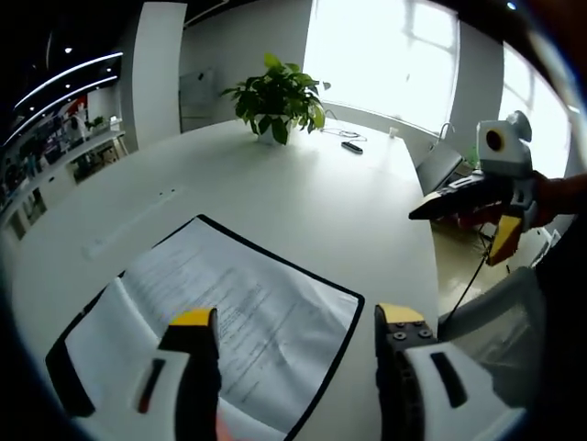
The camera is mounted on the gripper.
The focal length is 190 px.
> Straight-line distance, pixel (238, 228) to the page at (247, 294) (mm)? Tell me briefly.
About 138 millimetres.
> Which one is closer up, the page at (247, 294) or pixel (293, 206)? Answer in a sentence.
The page at (247, 294) is the nearer one.
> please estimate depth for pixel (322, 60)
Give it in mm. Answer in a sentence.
I'd estimate 1671 millimetres.
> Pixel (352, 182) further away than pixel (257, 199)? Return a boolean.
True
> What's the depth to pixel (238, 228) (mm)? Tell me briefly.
Estimated at 325 millimetres.
